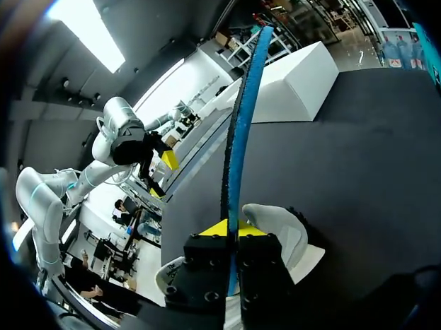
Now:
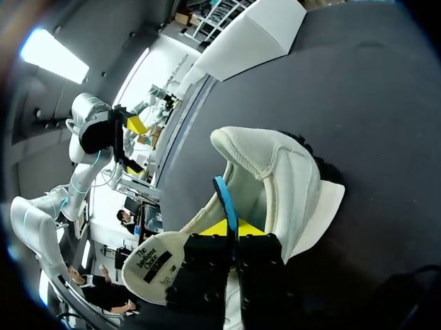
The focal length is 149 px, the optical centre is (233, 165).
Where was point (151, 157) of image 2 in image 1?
[159, 165]
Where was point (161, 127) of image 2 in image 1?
[176, 139]
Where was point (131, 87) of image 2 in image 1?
[158, 92]
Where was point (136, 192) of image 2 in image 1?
[137, 194]
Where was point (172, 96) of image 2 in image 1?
[196, 116]
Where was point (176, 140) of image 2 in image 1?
[191, 162]
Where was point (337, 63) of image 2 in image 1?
[349, 146]
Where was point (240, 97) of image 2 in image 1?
[261, 149]
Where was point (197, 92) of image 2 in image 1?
[221, 121]
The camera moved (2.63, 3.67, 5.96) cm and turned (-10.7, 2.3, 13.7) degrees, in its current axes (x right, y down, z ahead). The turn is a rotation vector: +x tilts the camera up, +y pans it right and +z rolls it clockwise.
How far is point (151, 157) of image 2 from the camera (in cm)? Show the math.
Match in image 1: (159, 165)
Lens distortion: too large to triangulate
Depth ≈ 382.0 cm
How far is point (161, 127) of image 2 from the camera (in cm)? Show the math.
Match in image 1: (176, 139)
Lens distortion: too large to triangulate
Depth ≈ 385.7 cm
